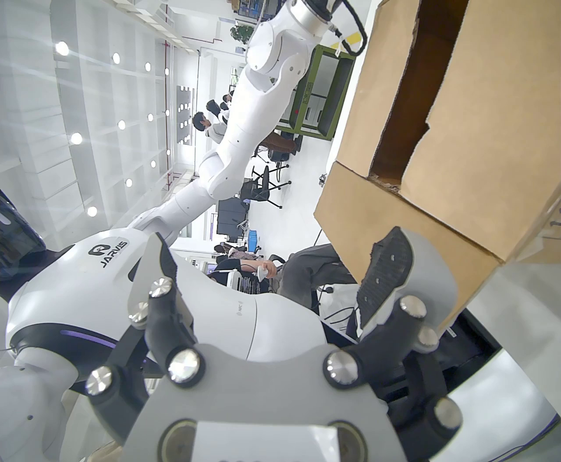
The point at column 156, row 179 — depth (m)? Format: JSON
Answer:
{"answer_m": 6.198}
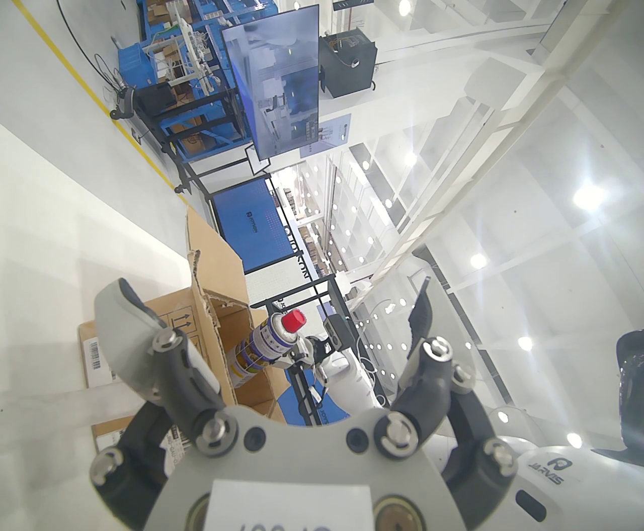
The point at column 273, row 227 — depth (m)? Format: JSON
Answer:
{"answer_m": 3.721}
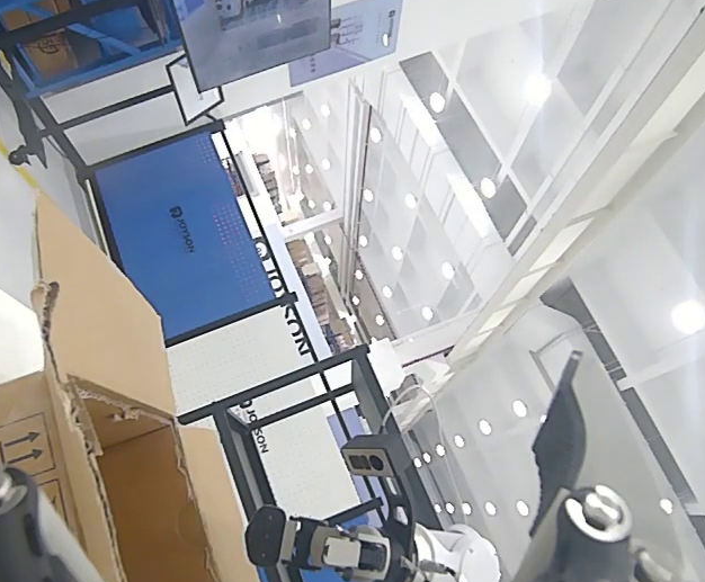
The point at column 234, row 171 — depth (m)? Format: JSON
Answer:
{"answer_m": 3.944}
